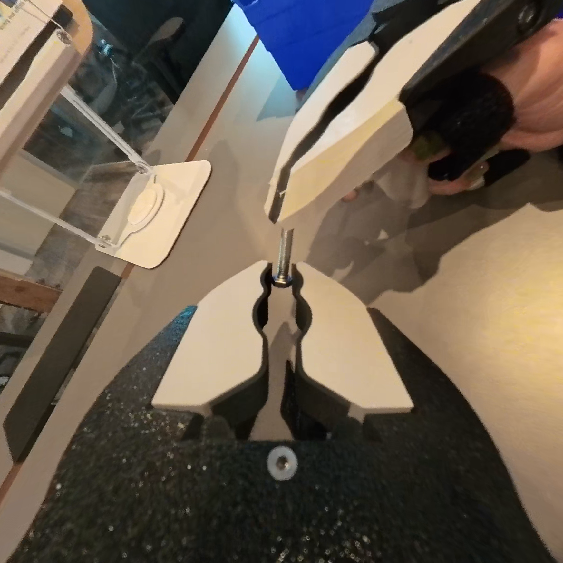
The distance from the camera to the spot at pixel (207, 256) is 29 centimeters.
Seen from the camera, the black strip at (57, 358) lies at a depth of 36 centimeters.
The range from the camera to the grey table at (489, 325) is 14 centimeters.
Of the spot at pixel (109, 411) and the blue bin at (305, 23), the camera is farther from the blue bin at (305, 23).
